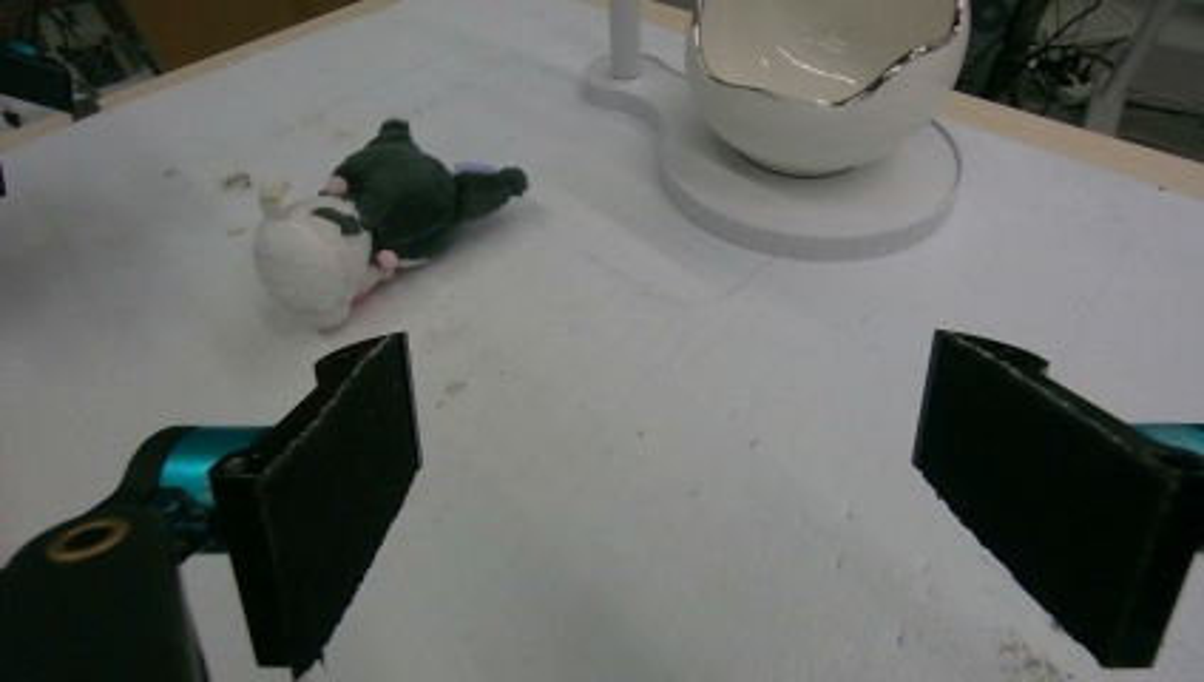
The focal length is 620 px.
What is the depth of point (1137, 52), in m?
1.41
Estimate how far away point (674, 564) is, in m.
0.20
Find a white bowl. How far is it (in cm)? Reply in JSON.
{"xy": [822, 75], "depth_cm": 35.9}
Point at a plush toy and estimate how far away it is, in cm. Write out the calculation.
Position in the image: (336, 242)
Endpoints: (344, 159), (416, 262)
Apparent span = √((416 - 344)² + (262 - 159)²) = 126 px
Physical span ≈ 5.7 cm
Distance from the camera = focal length × physical span / apparent span = 620 × 5.7 / 126 = 28.0 cm
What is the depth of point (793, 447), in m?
0.23
